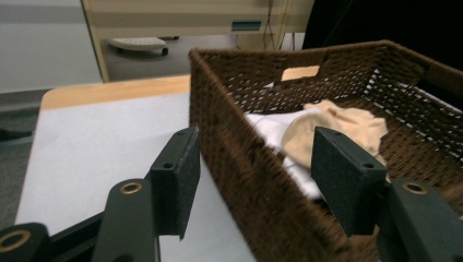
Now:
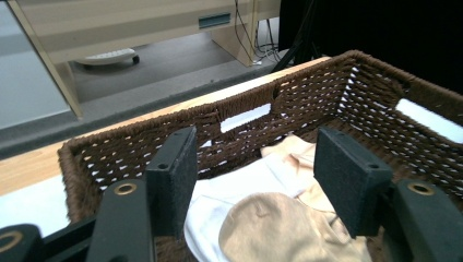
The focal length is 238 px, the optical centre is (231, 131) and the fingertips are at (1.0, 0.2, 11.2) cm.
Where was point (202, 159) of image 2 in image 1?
[264, 97]
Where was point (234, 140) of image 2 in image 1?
[288, 88]
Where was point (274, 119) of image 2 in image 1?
[319, 81]
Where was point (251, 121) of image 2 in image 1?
[302, 78]
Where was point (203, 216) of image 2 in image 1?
[268, 129]
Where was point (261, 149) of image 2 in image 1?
[304, 104]
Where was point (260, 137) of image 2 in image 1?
[306, 92]
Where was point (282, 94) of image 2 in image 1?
[329, 60]
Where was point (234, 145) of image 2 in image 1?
[288, 92]
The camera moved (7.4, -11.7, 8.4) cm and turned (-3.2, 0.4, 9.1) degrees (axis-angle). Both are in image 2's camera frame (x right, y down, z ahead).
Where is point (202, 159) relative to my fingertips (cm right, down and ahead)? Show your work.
In image 1: (264, 97)
Lens distortion: small
Without the rotation = (264, 97) rotated by (3.2, -0.4, -9.1) degrees = (256, 79)
Shift in y = 79 - 159 = -80 px
Pixels from centre = 79 - 131 = -52 px
Depth = (focal length · move down - pixels from centre · move ahead) / shift = (238 · (-11.7) - (-52) · 8.4) / (-80) = (-2784.6 - (-436.8)) / (-80) = -2347.8 / (-80) = 29.3 cm
Right of the camera = (x - centre x) · depth / focal length = (202 - 231) · 29.3 / 238 = -3.6 cm
Down from the camera = (y - centre y) · depth / focal length = (159 - 131) · 29.3 / 238 = 3.4 cm
Offset = (right, down, depth) - fingertips = (-3.6, 3.4, 29.3) - (1.0, 0.2, 11.2) = (-4.6, 3.2, 18.1) cm
Would the fingertips close on that exact spot? no
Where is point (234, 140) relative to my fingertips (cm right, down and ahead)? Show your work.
In image 1: (288, 88)
Lens distortion: small
Without the rotation = (288, 88) rotated by (3.2, -0.4, -9.1) degrees = (278, 66)
Shift in y = 66 - 140 = -74 px
Pixels from centre = 66 - 131 = -65 px
Depth = (focal length · move down - pixels from centre · move ahead) / shift = (238 · (-11.7) - (-65) · 8.4) / (-74) = (-2784.6 - (-546)) / (-74) = -2238.6 / (-74) = 30.3 cm
Right of the camera = (x - centre x) · depth / focal length = (234 - 231) · 30.3 / 238 = 0.4 cm
Down from the camera = (y - centre y) · depth / focal length = (140 - 131) · 30.3 / 238 = 1.1 cm
Offset = (right, down, depth) - fingertips = (0.4, 1.1, 30.3) - (1.0, 0.2, 11.2) = (-0.6, 0.9, 19.1) cm
Would the fingertips close on that exact spot? no
